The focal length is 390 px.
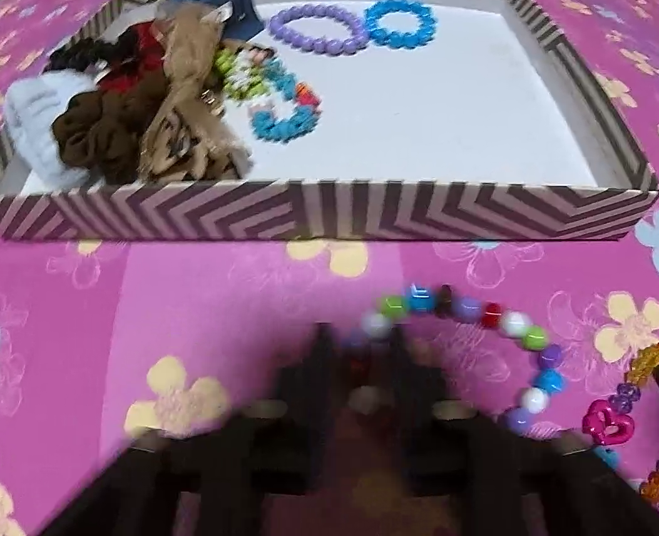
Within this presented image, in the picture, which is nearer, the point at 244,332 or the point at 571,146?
the point at 244,332

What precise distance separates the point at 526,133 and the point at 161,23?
0.20 m

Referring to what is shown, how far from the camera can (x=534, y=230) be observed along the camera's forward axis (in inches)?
5.39

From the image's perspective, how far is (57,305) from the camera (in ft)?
0.47

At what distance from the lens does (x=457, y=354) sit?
5.04 inches

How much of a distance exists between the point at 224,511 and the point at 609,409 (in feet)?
0.44

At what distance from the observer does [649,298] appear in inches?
5.10

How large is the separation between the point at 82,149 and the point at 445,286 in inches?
6.24

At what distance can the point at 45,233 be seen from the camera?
0.15 m

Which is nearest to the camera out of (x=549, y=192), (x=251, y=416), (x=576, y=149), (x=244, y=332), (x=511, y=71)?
(x=251, y=416)

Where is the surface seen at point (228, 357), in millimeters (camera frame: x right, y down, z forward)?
(-36, 32, 133)

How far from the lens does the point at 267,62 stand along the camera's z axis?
191mm

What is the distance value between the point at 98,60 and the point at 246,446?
23.6cm

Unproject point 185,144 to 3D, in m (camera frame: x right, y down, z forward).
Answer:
(-0.058, -0.048, 0.139)

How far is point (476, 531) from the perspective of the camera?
0.05m

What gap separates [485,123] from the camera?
18.0cm

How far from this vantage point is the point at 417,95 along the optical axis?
0.19 m

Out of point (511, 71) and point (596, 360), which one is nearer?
point (596, 360)

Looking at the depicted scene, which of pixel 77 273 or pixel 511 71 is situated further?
pixel 511 71

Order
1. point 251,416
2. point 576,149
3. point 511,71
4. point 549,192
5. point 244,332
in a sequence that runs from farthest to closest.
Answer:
1. point 511,71
2. point 576,149
3. point 244,332
4. point 549,192
5. point 251,416

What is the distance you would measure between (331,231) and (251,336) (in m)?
0.05

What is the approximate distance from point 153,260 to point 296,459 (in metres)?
0.11

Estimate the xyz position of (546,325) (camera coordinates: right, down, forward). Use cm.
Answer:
(8.2, 2.4, 13.0)
